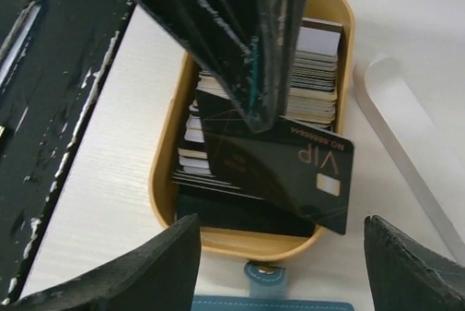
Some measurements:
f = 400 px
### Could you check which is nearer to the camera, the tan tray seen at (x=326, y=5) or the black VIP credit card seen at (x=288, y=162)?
black VIP credit card

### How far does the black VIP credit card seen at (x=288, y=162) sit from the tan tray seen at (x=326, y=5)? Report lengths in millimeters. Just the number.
140

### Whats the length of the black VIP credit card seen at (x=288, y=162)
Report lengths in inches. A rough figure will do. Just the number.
3

